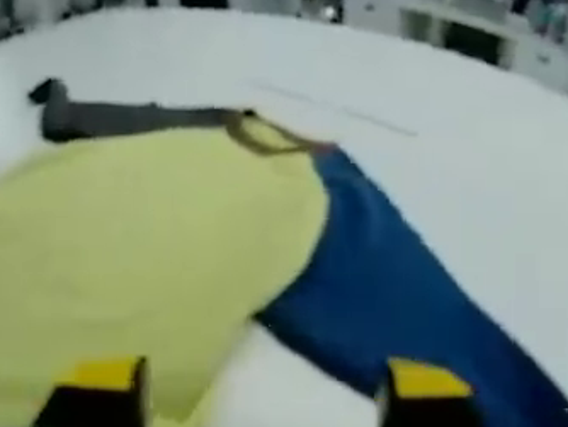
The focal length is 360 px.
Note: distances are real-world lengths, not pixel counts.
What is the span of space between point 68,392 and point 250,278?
0.539 feet

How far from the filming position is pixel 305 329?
205 millimetres

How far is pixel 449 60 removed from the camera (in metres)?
0.779

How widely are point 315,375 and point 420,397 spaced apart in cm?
11.4

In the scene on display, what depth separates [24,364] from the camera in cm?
16.5

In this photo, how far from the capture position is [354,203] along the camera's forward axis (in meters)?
0.301

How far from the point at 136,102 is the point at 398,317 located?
17.77 inches

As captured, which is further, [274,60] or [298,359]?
[274,60]

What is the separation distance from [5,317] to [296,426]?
207mm

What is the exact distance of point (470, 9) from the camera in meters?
2.684

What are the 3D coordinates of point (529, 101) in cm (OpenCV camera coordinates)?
(53.9, -23.3, 61.2)

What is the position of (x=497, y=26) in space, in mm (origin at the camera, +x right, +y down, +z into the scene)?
(1409, -1174, 1769)

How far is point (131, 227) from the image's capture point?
0.268 m

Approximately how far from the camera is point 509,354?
183 millimetres

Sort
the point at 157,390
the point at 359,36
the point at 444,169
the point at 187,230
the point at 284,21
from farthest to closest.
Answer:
the point at 284,21 → the point at 359,36 → the point at 444,169 → the point at 187,230 → the point at 157,390

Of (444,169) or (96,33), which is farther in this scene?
(96,33)

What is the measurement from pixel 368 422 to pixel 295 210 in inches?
6.66

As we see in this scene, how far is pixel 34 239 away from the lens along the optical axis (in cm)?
24.9

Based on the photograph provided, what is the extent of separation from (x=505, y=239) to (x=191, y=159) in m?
0.314

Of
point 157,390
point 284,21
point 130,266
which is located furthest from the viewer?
point 284,21

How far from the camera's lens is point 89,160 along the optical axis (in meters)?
0.341

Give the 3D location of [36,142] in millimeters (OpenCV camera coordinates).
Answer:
(-326, -92, 383)

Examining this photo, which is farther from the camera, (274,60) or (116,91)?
(274,60)
